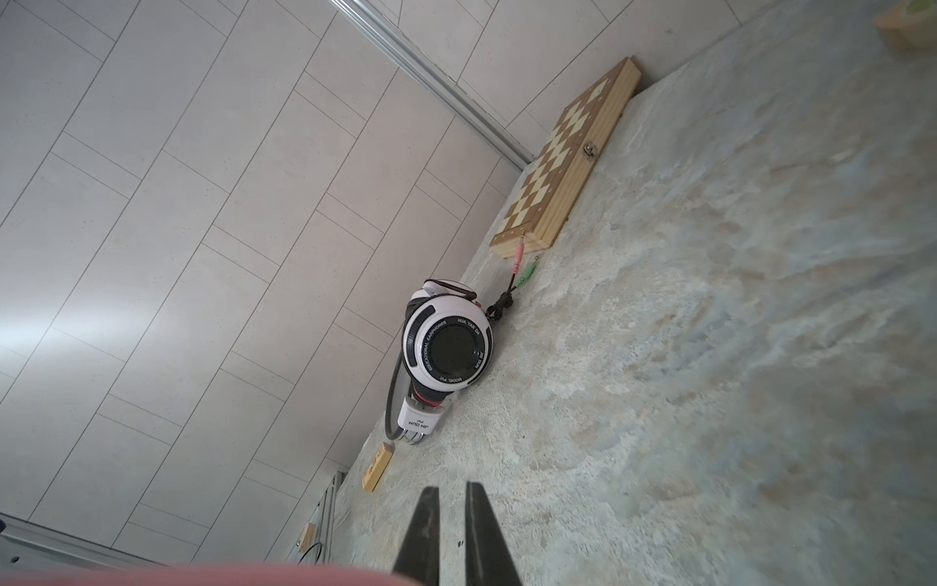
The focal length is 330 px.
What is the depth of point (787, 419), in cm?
13.0
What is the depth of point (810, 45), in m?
0.214
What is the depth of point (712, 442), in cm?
14.8
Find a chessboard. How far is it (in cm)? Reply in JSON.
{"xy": [548, 194], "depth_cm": 38.5}
